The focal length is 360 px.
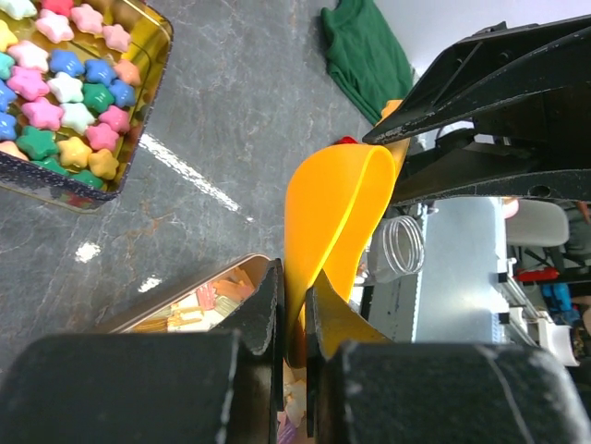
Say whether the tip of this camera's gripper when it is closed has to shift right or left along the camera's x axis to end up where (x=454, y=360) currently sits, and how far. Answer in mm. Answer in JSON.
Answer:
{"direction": "right", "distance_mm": 16}

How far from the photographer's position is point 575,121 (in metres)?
0.177

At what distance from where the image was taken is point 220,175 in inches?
14.91

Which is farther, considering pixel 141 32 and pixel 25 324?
pixel 141 32

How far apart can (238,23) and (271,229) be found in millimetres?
263

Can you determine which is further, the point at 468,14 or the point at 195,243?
the point at 468,14

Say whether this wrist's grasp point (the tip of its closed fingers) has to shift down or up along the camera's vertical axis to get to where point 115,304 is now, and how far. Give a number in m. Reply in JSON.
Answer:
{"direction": "down", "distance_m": 0.045}

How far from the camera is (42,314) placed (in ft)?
0.803

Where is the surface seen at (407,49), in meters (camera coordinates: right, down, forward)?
(0.241, -0.391, 0.810)

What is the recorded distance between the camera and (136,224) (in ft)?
1.000

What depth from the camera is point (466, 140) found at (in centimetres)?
23.3

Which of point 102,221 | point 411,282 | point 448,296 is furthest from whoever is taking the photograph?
point 448,296

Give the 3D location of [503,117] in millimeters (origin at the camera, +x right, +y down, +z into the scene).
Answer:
(119, -62, 211)

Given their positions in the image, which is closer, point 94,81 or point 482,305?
point 94,81

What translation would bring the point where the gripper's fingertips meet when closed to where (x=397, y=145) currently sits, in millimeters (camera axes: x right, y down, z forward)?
(56, -63, 56)

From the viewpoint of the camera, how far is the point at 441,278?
2.320 feet

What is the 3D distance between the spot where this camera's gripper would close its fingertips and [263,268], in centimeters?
19.2

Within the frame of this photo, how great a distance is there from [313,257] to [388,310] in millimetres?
455

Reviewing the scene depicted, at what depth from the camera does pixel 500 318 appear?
891mm

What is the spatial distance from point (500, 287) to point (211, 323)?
34.67 inches

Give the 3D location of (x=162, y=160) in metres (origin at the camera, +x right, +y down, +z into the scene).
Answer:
(-0.128, -0.058, 0.335)

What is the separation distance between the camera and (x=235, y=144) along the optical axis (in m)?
0.404

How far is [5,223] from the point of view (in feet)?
0.792

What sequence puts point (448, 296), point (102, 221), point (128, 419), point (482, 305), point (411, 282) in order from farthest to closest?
point (482, 305)
point (448, 296)
point (411, 282)
point (102, 221)
point (128, 419)

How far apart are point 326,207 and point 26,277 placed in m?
0.226

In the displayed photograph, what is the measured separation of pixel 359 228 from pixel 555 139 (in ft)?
0.380

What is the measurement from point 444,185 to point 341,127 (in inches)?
15.13
